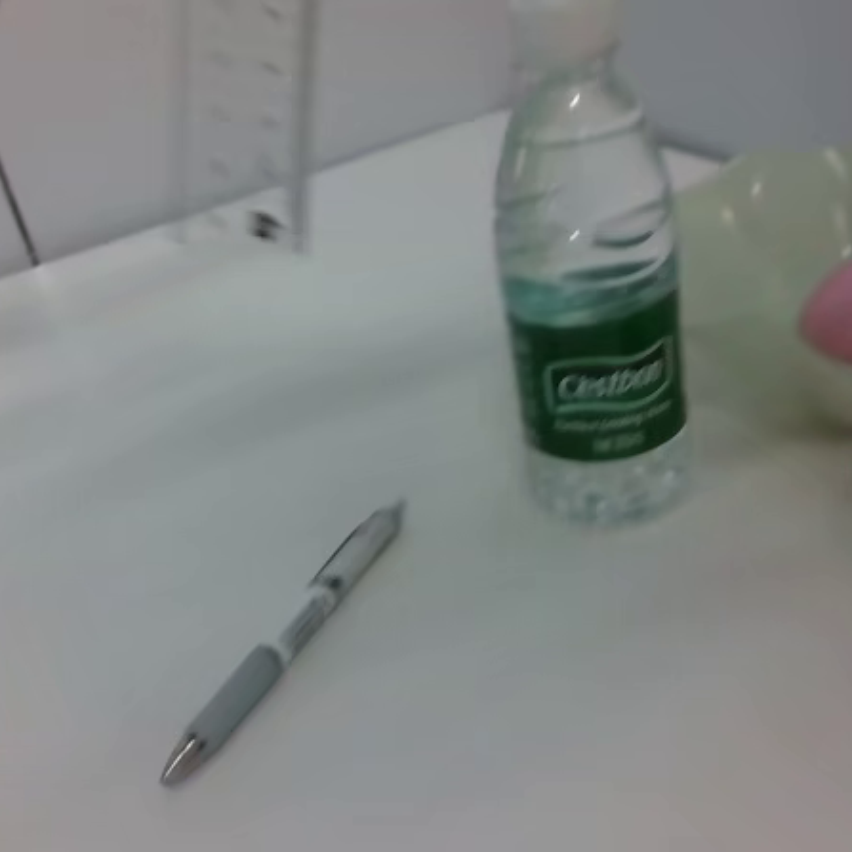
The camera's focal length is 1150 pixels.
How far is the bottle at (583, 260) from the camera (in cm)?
35.9
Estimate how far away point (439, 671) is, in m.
0.37
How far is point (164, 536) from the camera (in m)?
0.47
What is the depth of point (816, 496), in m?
0.40
